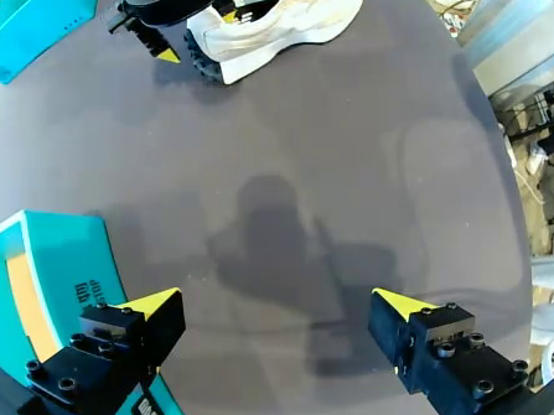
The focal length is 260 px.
depth check: the point at (155, 100) vs the point at (76, 296), which is farther
A) the point at (76, 296)
B) the point at (155, 100)
B)
How much distance separates the camera from the point at (338, 71)?
A) 4 centimeters
B) 32 centimeters
C) 17 centimeters
D) 9 centimeters
B)
Could you estimate how far the point at (329, 81) is from the camera?
A) 32 centimeters
B) 16 centimeters
A)
